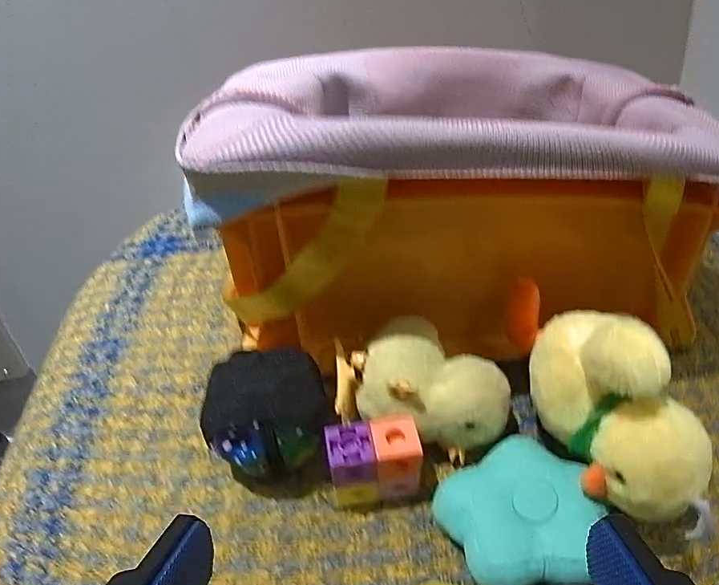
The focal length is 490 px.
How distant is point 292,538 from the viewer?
0.20 m

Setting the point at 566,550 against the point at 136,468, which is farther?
the point at 136,468

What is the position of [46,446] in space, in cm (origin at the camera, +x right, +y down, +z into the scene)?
(-19.9, 8.6, 25.3)

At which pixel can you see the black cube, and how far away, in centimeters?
(261, 414), 21.0 centimeters

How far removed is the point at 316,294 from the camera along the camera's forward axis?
9.30 inches

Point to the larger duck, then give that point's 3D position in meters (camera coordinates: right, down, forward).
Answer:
(622, 410), at (0.107, 0.045, 0.175)

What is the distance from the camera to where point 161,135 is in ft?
1.54

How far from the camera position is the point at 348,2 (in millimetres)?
389

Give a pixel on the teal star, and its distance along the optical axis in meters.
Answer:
[514, 522], 0.178 meters

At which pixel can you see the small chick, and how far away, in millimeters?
(438,394), 219 millimeters

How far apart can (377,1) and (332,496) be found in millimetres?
396

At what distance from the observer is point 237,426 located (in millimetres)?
207

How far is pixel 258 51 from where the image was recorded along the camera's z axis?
424 millimetres

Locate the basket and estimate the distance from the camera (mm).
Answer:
(470, 257), 234 mm

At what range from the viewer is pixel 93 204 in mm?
497

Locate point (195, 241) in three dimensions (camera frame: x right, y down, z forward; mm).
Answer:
(-142, -48, 412)

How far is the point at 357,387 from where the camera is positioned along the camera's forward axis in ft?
0.76

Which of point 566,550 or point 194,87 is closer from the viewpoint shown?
point 566,550

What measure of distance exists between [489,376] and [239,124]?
0.16 m

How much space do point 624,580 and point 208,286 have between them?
335 millimetres

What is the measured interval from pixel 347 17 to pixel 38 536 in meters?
0.45

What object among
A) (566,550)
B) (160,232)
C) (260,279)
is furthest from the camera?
(160,232)
